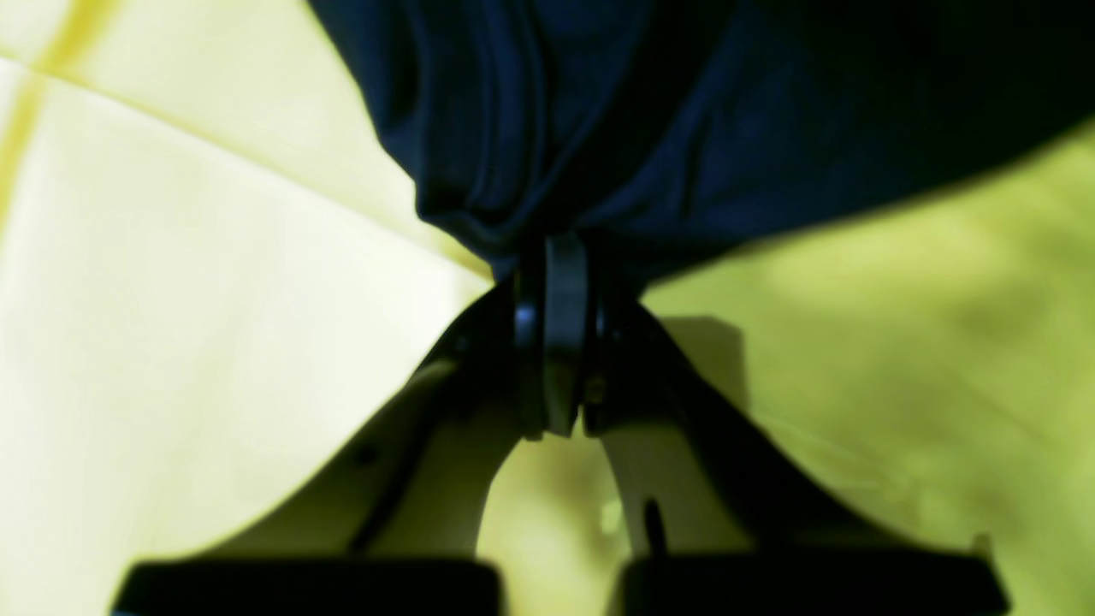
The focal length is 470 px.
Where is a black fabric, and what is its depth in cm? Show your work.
Pixel: (682, 127)
Opposite edges: (381, 143), (1040, 143)
Span in pixels = 1040 - 381 = 659 px
Actual span ≈ 16.6 cm
Distance from the camera = focal length · actual span / span in pixels = 470 · 16.6 / 659 = 11.8 cm
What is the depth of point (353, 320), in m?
0.133
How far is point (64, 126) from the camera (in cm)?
14.8
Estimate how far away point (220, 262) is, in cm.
13.9
